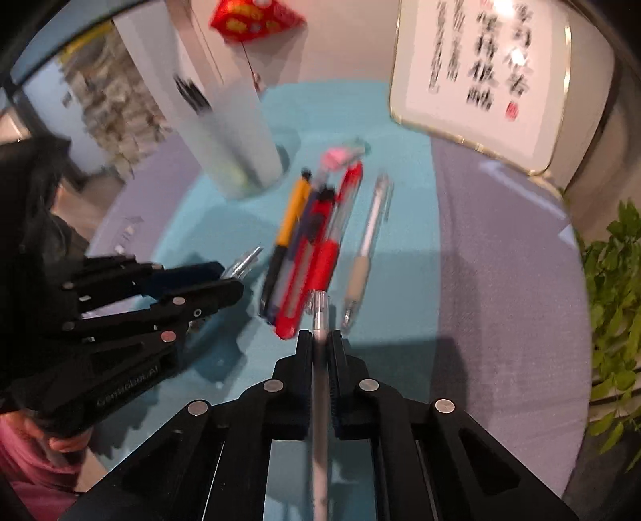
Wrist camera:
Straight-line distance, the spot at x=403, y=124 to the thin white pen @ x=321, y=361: 25.4 centimeters.
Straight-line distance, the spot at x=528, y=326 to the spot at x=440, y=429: 12.6 centimeters.
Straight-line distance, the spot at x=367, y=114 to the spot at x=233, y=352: 28.7 centimeters.
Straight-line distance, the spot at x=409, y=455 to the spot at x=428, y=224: 15.8 centimeters.
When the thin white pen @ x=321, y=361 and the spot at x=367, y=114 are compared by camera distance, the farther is the spot at x=367, y=114.
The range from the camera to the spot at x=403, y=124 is 22.7 centimeters.
